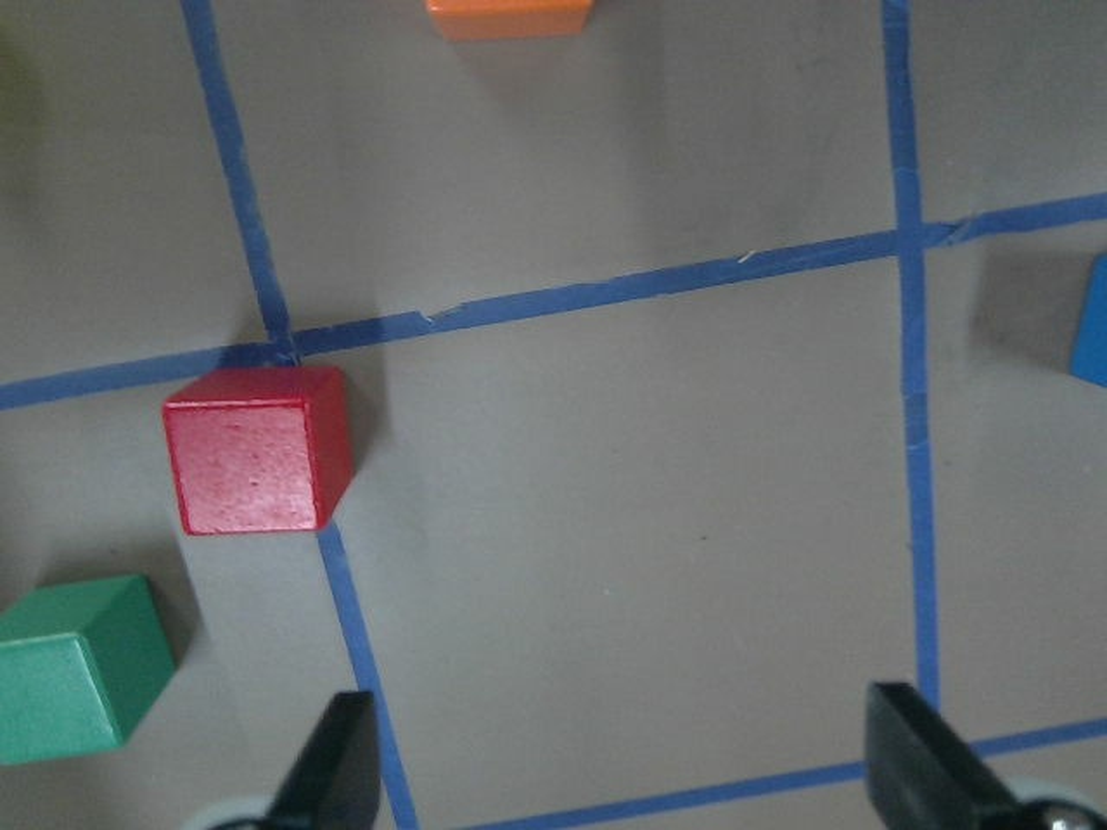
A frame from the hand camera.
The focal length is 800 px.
To move the view from the red block at (260, 436) over to the green block at (87, 661), should the camera pan right or left?

left

Reading the image line by line, starting at the top like a page of text, which of the green block at (87, 661) or the red block at (260, 436) comes earlier?

the red block

Someone behind the camera has a finger on the red block at (260, 436). Should I tell them to slide it left or right to reach the green block at (87, 661)?

left

Rotating the picture 90 degrees counterclockwise, which would sit farther left, the red block at (260, 436) or the green block at (87, 661)?

the red block

